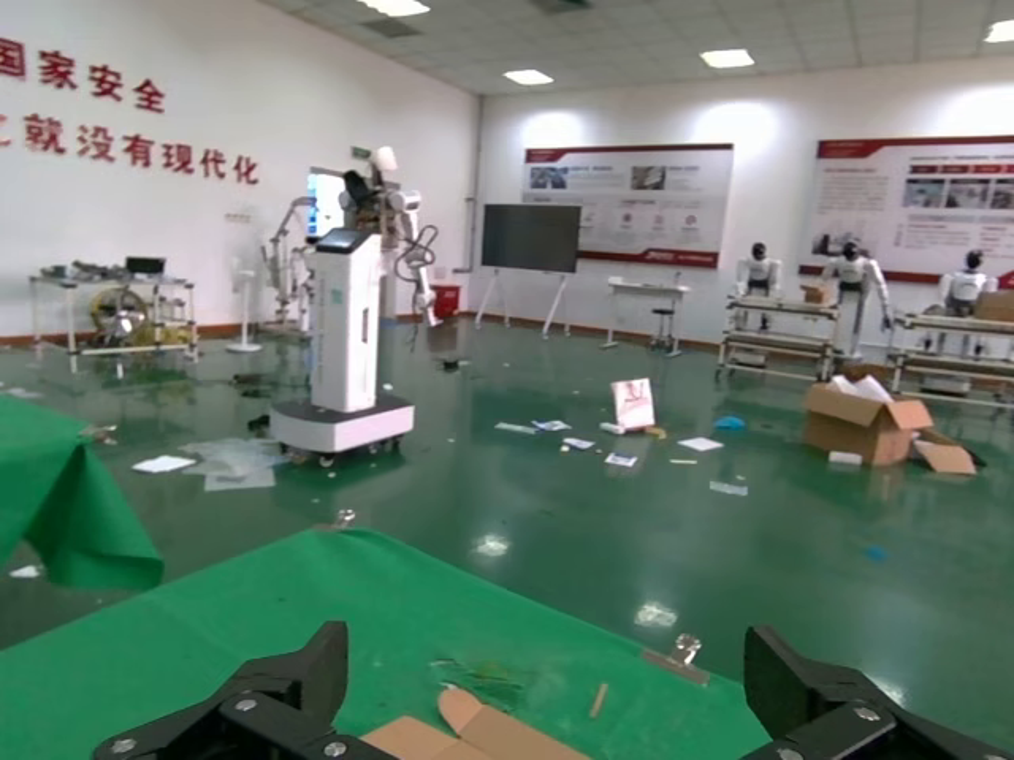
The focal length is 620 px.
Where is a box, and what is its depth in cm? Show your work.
Position in the image: (850, 423)
Edges: (861, 455), (871, 400)
Size in the image = √((871 - 861)² + (455 - 400)²) = 56 px
Real size ≈ 34.5 cm
Distance = focal length · real size / size in the image = 620 · 34.5 / 56 = 382.0 cm
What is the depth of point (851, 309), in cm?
634.7
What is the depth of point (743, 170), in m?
7.059
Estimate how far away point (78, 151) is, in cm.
523.1
